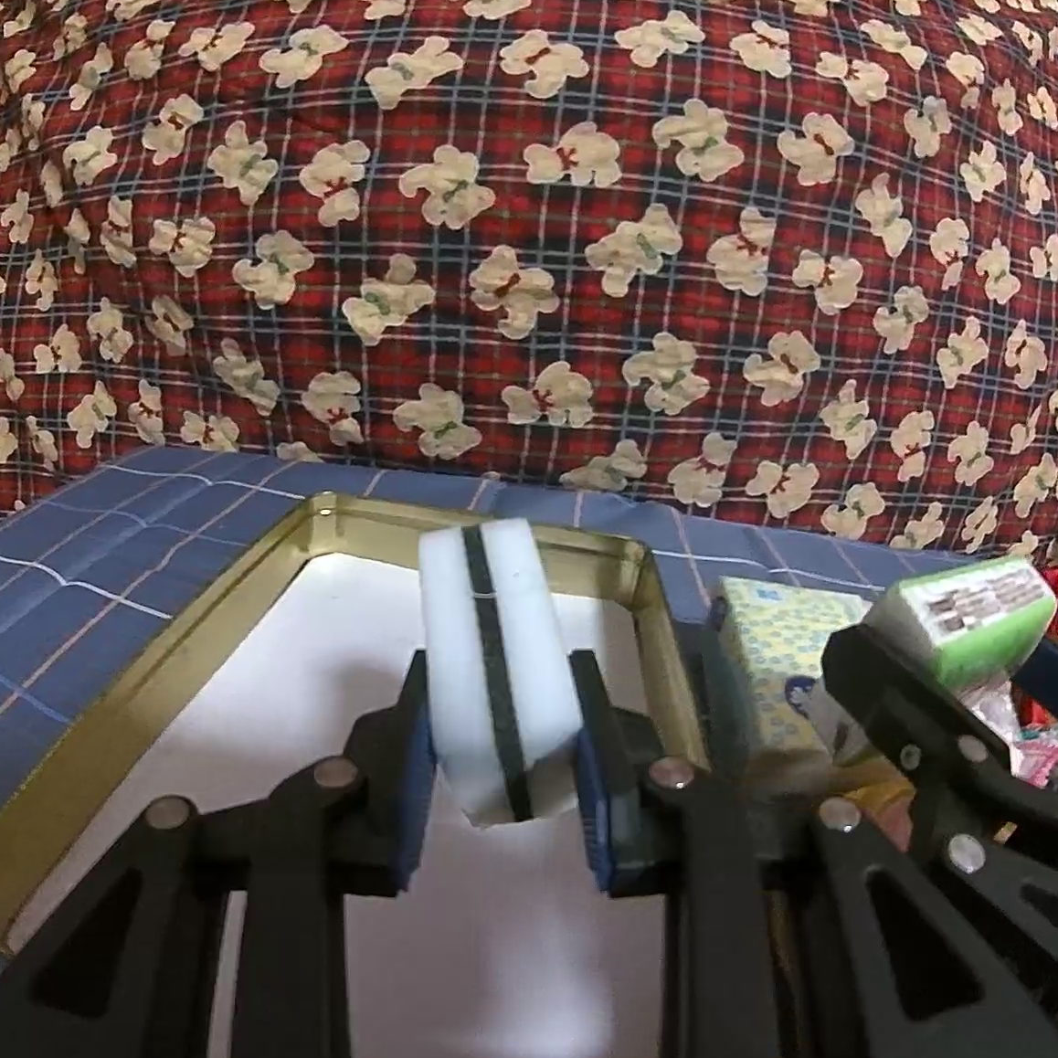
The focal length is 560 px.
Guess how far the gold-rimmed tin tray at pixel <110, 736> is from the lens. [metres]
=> 0.144m, roughly.
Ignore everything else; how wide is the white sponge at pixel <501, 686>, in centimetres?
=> It measures about 2.6cm.
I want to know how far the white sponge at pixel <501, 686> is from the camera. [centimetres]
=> Approximately 9.8cm.
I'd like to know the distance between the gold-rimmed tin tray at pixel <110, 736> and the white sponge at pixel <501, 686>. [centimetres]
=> Somewhere around 14.6cm.
